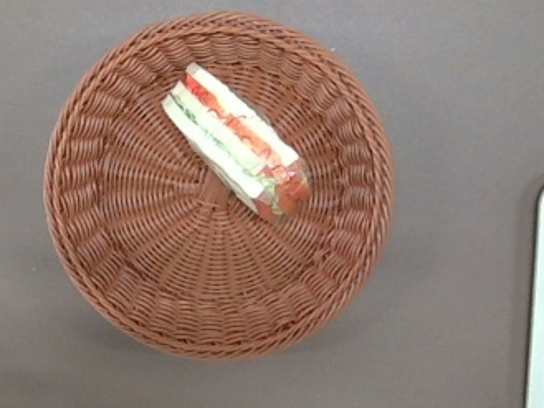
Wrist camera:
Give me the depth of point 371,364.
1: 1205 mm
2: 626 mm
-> 2
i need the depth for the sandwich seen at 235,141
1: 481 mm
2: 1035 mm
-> 1
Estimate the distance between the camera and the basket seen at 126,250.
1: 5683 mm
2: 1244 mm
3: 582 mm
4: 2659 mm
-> 3
